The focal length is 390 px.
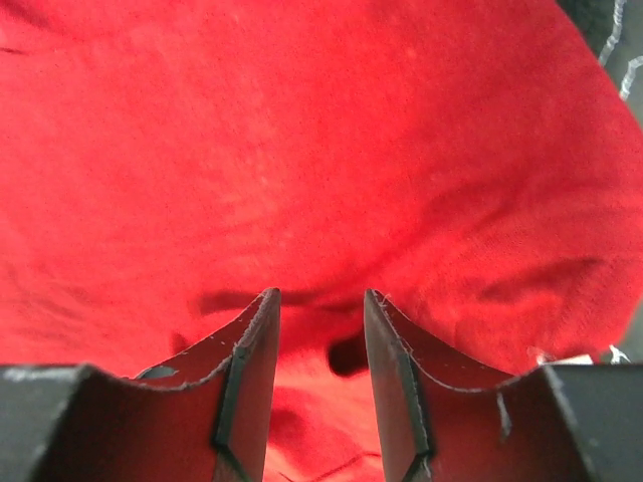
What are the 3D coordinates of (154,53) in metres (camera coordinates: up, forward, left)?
(0.088, 0.179, 0.079)

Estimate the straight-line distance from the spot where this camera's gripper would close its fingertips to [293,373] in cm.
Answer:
5.4

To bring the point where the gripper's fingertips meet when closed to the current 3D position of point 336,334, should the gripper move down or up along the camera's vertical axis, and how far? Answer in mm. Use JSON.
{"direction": "down", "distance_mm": 27}

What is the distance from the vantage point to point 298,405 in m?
0.234

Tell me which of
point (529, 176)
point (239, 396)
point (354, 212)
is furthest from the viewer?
point (354, 212)

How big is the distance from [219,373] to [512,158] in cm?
13.4

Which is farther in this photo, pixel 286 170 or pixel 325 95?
pixel 286 170

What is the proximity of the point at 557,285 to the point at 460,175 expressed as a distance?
6.3cm

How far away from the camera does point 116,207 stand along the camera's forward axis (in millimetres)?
228

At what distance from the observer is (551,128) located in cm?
14.3

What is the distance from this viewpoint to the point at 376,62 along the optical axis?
15.2cm

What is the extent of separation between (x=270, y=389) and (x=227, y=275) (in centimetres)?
11.1

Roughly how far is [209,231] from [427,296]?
120 millimetres

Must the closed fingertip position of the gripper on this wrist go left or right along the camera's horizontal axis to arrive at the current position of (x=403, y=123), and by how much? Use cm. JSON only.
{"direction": "right", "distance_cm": 3.3}

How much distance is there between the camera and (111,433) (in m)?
0.040

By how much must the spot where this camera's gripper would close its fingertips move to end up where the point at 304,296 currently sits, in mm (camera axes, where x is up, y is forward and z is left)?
(-8, 64, 9)

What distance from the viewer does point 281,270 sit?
21.1 centimetres

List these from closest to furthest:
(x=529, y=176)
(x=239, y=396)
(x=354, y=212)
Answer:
(x=239, y=396)
(x=529, y=176)
(x=354, y=212)

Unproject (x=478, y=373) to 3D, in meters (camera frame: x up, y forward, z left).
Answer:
(-0.023, 0.071, -0.028)

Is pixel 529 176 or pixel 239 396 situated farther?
pixel 529 176

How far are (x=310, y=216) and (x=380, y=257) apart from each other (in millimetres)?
39

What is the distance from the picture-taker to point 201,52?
172 millimetres

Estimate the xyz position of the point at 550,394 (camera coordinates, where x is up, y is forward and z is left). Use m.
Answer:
(-0.013, 0.033, -0.019)

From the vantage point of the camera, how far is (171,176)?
20.6 centimetres

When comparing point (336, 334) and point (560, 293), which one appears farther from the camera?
point (336, 334)

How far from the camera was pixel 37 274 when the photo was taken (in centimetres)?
28.0
